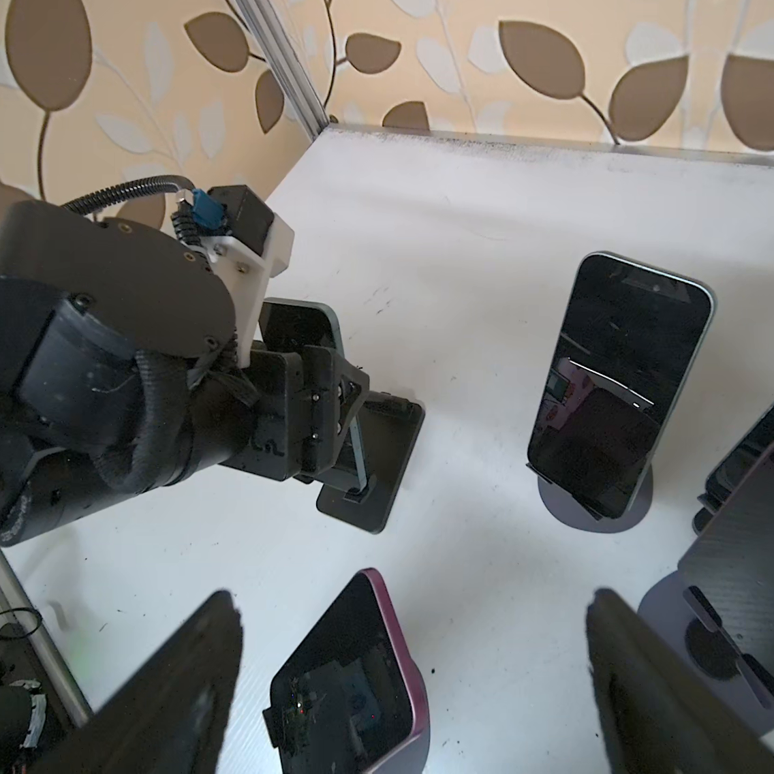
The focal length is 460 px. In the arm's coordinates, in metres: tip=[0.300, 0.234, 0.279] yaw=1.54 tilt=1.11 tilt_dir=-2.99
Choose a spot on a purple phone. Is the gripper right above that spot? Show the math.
Purple phone: pixel (351, 671)
Spot straight below the gripper: (546, 679)
Gap right in the picture ≈ -0.086 m
Gap up in the picture ≈ -0.001 m
Picture right, in the arm's axes = (cos(yaw), sin(yaw)) = (cos(1.54), sin(1.54)) = (0.031, 1.000)
Picture up, in the arm's axes = (-sin(yaw), cos(yaw)) = (-1.000, 0.031)
Move = gap right × picture right + gap up × picture up = -0.086 × (0.031, 1.000) + (-0.001) × (-1.000, 0.031) = (-0.002, -0.086) m
New position = tip + move = (0.300, 0.234) + (-0.002, -0.086) = (0.298, 0.148) m
Length of the move = √((-0.002)² + (-0.086)²) = 0.086 m
Lined up (within 0.02 m)? 0.086 ≥ 0.02, so no
